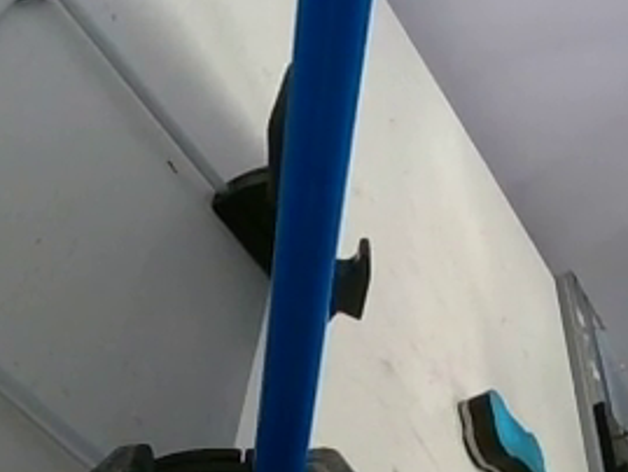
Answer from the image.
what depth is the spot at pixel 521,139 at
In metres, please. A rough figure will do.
0.90 metres
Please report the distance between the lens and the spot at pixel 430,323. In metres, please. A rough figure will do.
0.51 metres
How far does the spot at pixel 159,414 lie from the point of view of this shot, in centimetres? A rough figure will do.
25 centimetres
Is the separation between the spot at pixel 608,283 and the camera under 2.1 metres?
Yes
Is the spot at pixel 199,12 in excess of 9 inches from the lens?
Yes
